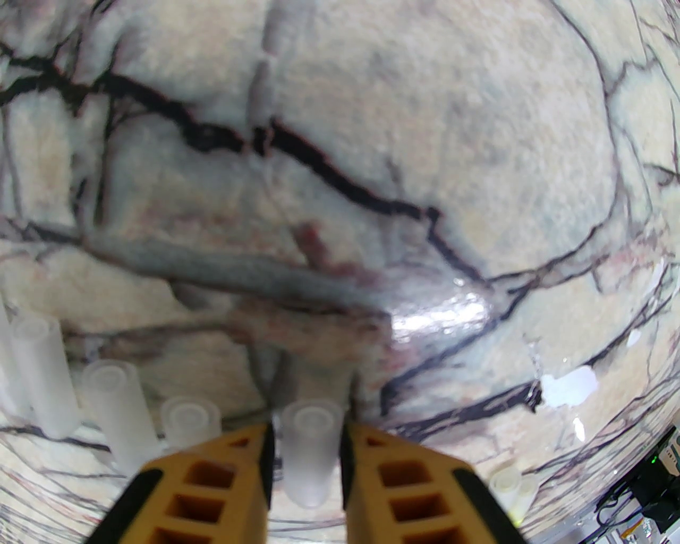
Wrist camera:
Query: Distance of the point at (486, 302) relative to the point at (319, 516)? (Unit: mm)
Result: That's roughly 105 mm.
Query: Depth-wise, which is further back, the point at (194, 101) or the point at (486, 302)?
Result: The point at (486, 302) sits farther back.
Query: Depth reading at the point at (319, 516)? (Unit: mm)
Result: It's roughly 113 mm from the lens.
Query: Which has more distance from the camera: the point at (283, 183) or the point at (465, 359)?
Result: the point at (465, 359)
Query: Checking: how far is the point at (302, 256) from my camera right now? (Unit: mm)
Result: Roughly 74 mm from the viewpoint.
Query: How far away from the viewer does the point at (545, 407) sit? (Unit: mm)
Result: Looks like 105 mm.
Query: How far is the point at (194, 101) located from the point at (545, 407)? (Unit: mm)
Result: About 152 mm, straight-line.
